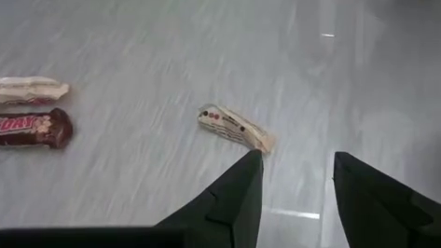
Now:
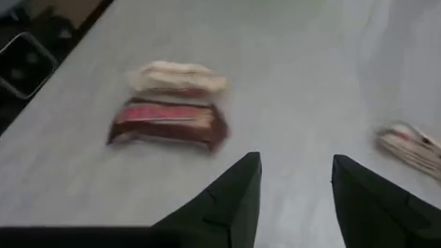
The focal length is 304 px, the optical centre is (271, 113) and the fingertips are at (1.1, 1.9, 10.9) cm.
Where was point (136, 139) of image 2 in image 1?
out of view
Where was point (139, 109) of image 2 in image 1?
out of view
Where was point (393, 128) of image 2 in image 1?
[206, 110]
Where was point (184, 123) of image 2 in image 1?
[26, 131]
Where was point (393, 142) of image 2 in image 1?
[207, 121]
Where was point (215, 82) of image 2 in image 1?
[58, 89]
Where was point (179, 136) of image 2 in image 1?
[25, 142]
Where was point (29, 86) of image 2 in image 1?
out of view
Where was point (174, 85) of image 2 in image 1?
[21, 97]
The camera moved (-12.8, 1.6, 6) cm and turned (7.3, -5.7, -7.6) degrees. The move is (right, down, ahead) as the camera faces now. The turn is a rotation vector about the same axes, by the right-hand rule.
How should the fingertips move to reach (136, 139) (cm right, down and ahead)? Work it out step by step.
In image 1: out of view, so can't triangulate
Depth ≈ 24.0 cm
Right of the camera = (x - centre x) × depth / focal length = (136 - 271) × 24.0 / 304 = -10.7 cm
Down from the camera = (y - centre y) × depth / focal length = (139 - 113) × 24.0 / 304 = 2.1 cm
From the fingertips = (right, down, depth) - fingertips = (-10.7, 2.1, 24.0) - (1.1, 1.9, 10.9) = (-11.8, 0.2, 13.1) cm
Would closing now pinch that exact spot? no
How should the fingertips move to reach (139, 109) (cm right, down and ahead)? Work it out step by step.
In image 1: out of view, so can't triangulate
Depth ≈ 23.0 cm
Right of the camera = (x - centre x) × depth / focal length = (139 - 271) × 23.0 / 304 = -10.0 cm
Down from the camera = (y - centre y) × depth / focal length = (109 - 113) × 23.0 / 304 = -0.3 cm
From the fingertips = (right, down, depth) - fingertips = (-10.0, -0.3, 23.0) - (1.1, 1.9, 10.9) = (-11.1, -2.2, 12.1) cm
Would closing now pinch that exact spot? no
